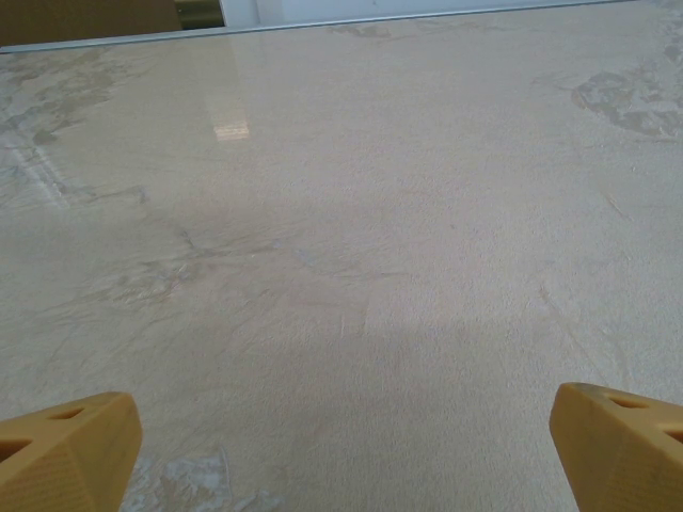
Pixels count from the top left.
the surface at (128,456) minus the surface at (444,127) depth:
-6.9 in
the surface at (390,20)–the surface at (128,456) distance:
15.2 in
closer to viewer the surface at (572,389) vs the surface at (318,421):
the surface at (572,389)
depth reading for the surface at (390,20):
14.5 in
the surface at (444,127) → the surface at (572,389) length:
8.4 in
